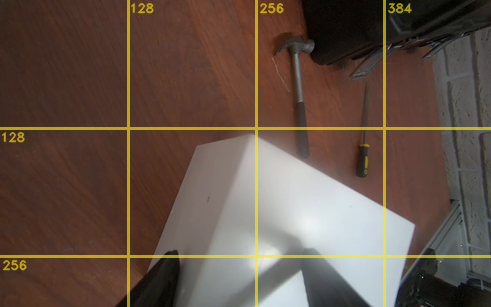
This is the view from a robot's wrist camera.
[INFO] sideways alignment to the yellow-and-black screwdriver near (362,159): Right by 9.1 inches
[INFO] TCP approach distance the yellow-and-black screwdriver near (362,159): 8.9 inches
